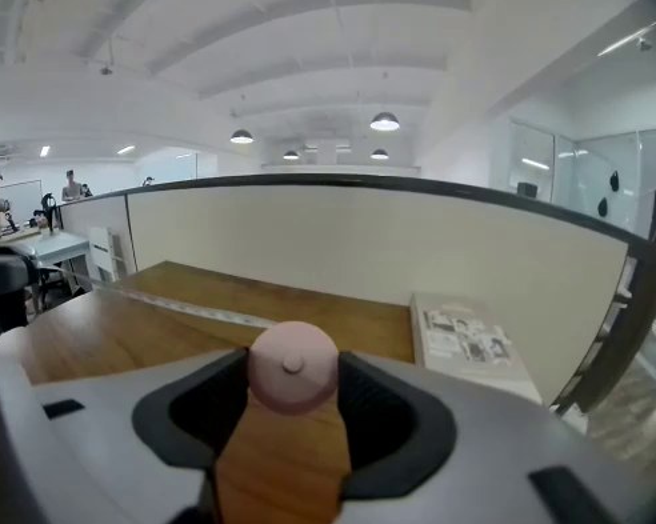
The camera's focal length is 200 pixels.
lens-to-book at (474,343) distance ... 0.29 m
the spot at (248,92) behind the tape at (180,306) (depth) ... 3.06 m
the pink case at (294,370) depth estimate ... 0.10 m
